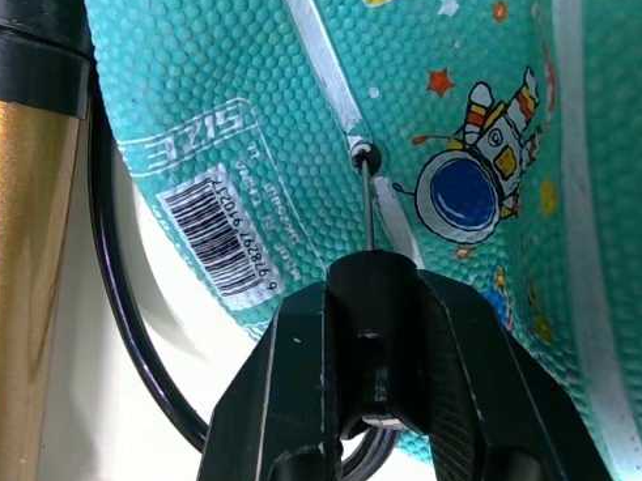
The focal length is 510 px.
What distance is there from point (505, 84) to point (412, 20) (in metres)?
0.02

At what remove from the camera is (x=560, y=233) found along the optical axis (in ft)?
0.26

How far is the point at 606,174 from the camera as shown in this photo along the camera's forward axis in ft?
0.24

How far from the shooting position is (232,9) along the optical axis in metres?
0.10

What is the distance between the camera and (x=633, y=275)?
0.240ft

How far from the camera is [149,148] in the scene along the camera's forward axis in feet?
0.34

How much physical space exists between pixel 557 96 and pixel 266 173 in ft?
0.19

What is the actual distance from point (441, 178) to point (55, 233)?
9.6cm

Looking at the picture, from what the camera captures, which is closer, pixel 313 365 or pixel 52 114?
pixel 313 365

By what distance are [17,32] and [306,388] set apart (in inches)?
4.06

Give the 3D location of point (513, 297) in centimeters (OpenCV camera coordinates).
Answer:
(4.0, 1.2, 10.6)

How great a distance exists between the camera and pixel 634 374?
0.08 m

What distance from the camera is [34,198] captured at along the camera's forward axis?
123 mm

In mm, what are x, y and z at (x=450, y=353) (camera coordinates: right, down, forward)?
(18, 16, 72)

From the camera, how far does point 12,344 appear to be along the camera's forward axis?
0.13 meters

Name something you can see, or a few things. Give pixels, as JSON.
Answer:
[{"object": "needle", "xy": [368, 215]}]

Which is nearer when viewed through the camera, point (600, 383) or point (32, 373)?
point (600, 383)

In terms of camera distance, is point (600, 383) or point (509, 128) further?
point (509, 128)
